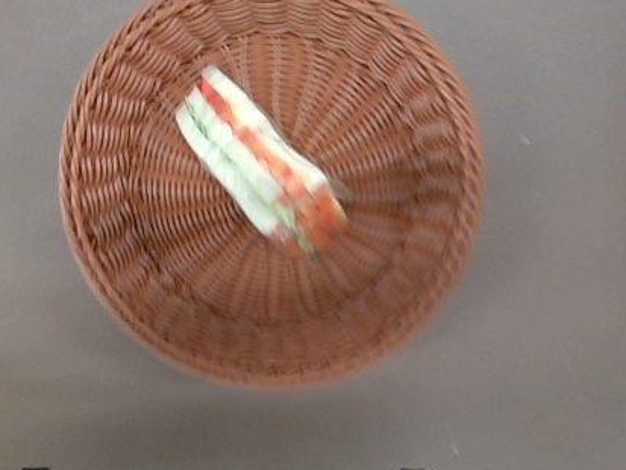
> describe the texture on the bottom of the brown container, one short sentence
It has a woven wicker texture with ribs radiating out from the middle.
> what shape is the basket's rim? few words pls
Round, roughly circular
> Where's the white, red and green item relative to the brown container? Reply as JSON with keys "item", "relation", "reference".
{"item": "white, red and green item", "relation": "in", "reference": "brown container"}
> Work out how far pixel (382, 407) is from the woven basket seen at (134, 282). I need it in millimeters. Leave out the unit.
242
